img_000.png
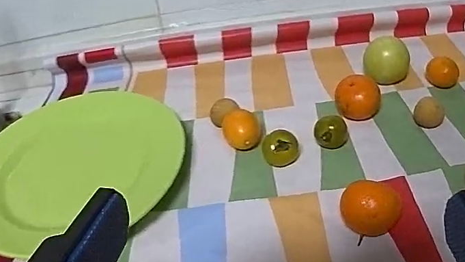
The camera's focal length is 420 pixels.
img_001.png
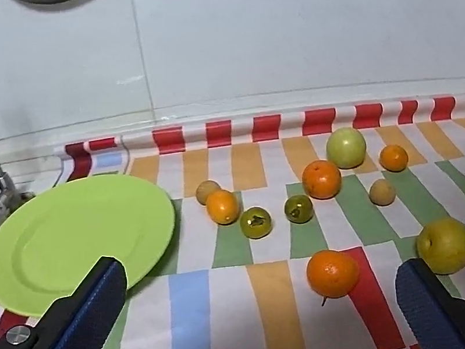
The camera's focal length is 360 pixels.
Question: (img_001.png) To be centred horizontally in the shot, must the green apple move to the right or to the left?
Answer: left

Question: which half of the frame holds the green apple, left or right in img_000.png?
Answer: right

